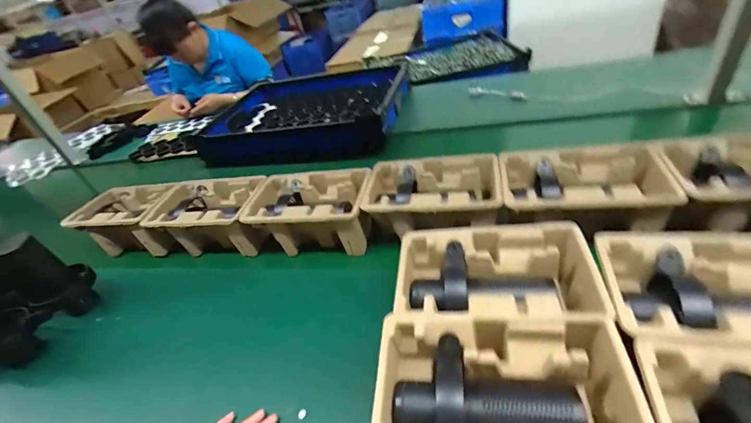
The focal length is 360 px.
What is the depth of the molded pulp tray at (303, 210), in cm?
69.9
